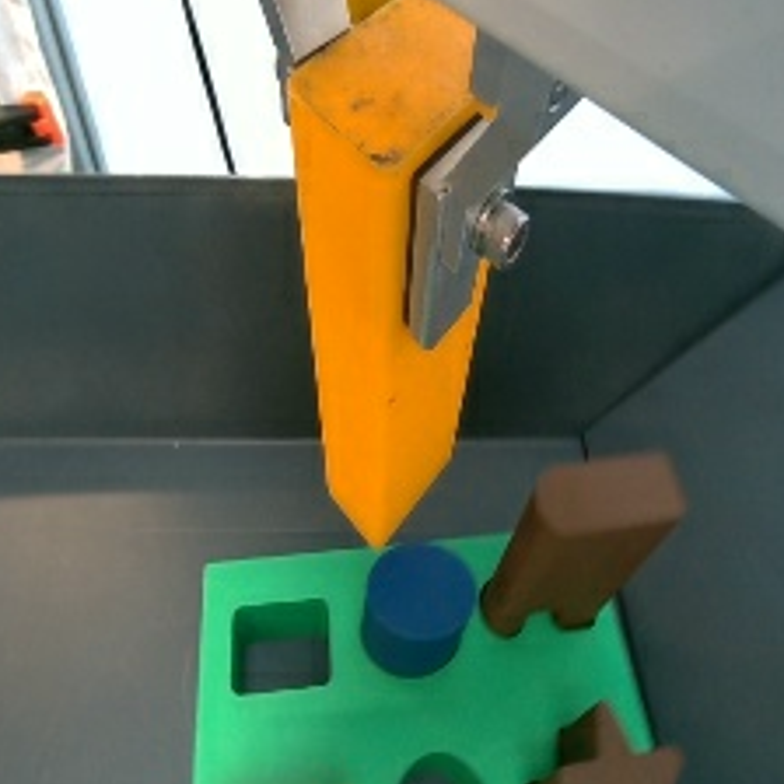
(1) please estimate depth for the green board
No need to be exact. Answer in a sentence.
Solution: The green board appears at a camera distance of 28 cm.
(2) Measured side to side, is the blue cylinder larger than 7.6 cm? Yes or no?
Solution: No
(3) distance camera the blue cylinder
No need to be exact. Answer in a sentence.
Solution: The estimated depth of the blue cylinder from the camera is 25 cm.
